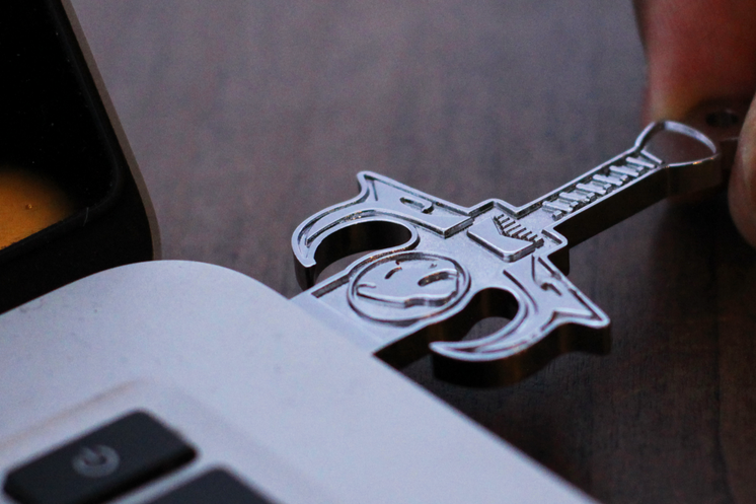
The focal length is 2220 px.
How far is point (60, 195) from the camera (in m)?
0.21
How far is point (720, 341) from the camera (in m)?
0.24
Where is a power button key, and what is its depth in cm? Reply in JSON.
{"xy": [96, 466], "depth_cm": 18.1}
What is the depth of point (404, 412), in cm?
19.1
